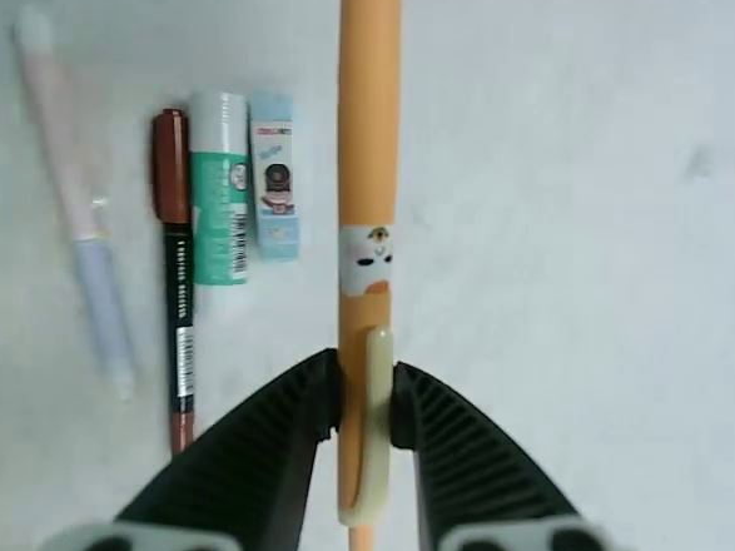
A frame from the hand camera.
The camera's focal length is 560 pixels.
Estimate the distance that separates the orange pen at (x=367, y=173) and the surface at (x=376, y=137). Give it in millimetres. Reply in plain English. Roughly 7 mm in a straight line.
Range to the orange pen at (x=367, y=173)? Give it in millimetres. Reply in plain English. Depth: 110 mm.
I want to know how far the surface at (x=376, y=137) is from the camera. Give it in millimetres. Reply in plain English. I'd say 108 mm.
